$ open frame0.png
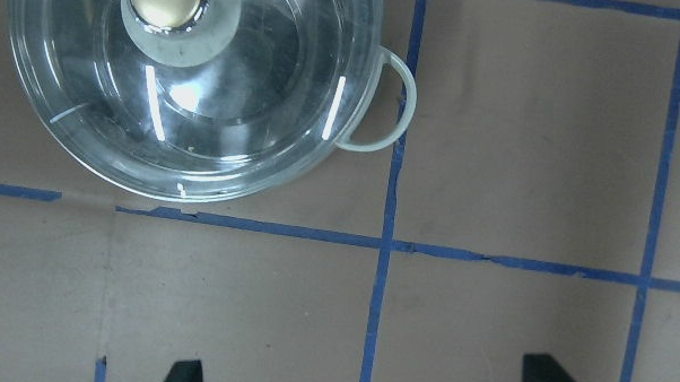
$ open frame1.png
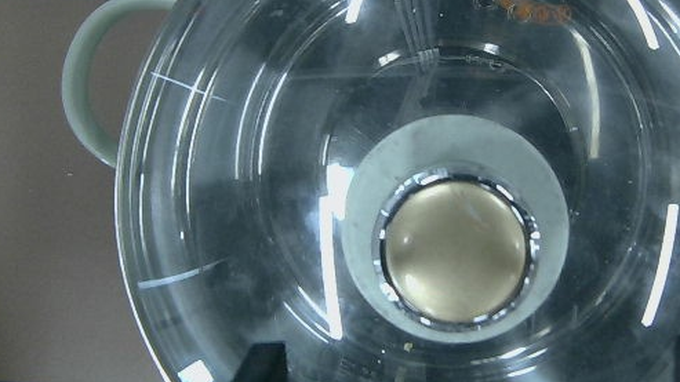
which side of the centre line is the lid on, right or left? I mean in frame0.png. left
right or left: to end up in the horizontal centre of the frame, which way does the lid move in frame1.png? left
